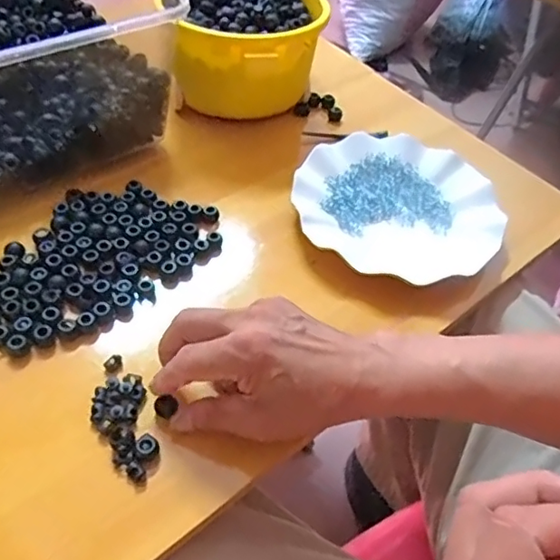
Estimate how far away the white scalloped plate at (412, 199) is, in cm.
52.3
